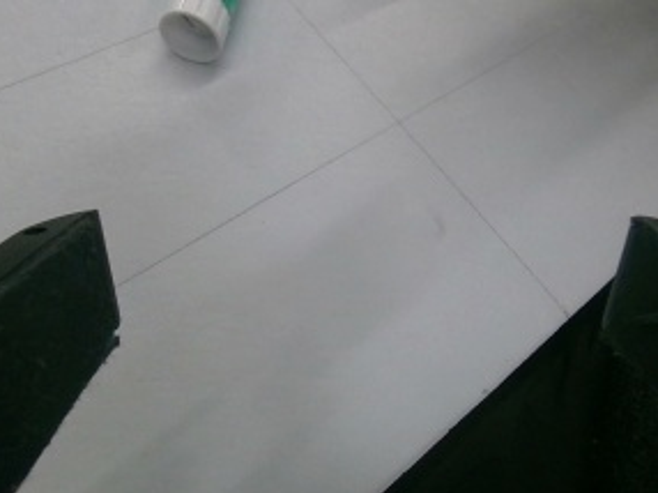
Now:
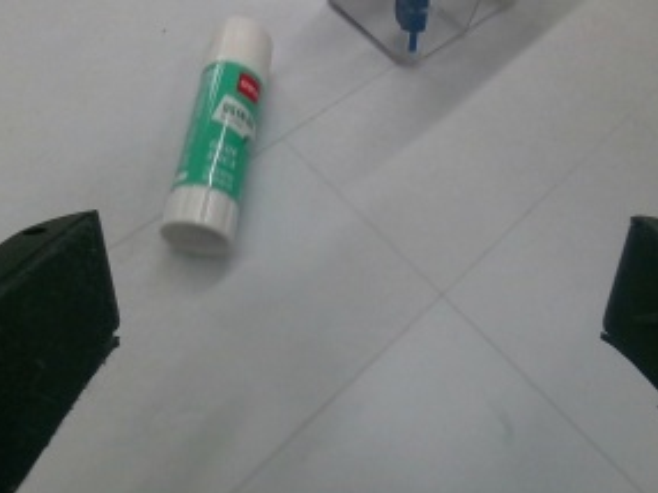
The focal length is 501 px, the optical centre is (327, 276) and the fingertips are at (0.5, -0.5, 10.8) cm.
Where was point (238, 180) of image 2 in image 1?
out of view
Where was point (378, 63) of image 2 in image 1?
out of view
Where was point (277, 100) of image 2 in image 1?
out of view
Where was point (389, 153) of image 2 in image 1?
[368, 8]
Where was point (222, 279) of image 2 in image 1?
[211, 83]
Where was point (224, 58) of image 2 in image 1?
out of view
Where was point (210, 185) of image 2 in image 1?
out of view
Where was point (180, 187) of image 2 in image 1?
out of view
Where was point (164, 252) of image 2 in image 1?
[160, 54]
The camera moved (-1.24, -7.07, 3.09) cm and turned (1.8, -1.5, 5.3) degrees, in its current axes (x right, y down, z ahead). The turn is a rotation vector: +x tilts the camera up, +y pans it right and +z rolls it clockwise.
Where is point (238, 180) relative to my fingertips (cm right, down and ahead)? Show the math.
Same point in image 1: out of view, so can't triangulate
Estimated depth ≈ 17.7 cm
Right of the camera = (x - centre x) · depth / focal length = (238 - 327) · 17.7 / 501 = -3.1 cm
Down from the camera = (y - centre y) · depth / focal length = (180 - 276) · 17.7 / 501 = -3.4 cm
Offset = (right, down, depth) - fingertips = (-3.1, -3.4, 17.7) - (0.5, -0.5, 10.8) = (-3.6, -2.9, 6.9) cm
Is that point where the fingertips would close? no
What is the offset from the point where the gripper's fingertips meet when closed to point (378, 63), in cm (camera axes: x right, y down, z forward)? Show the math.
Same point in image 1: out of view, so can't triangulate
Estimated depth ≈ 23.3 cm
Right of the camera = (x - centre x) · depth / focal length = (378 - 327) · 23.3 / 501 = 2.4 cm
Down from the camera = (y - centre y) · depth / focal length = (63 - 276) · 23.3 / 501 = -9.9 cm
Offset = (right, down, depth) - fingertips = (2.4, -9.9, 23.3) - (0.5, -0.5, 10.8) = (1.9, -9.4, 12.5) cm
Is that point where the fingertips would close? no
